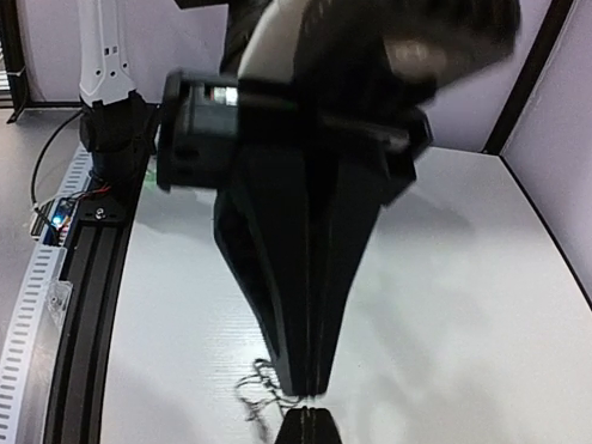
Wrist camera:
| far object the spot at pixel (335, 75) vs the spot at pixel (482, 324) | the spot at pixel (482, 324) |
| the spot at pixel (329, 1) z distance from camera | 7.4 cm |
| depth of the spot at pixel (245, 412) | 38.0 cm |
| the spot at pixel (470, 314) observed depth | 50.9 cm |
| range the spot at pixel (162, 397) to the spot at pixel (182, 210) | 26.8 cm |
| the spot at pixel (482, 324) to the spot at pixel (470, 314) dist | 2.3 cm |
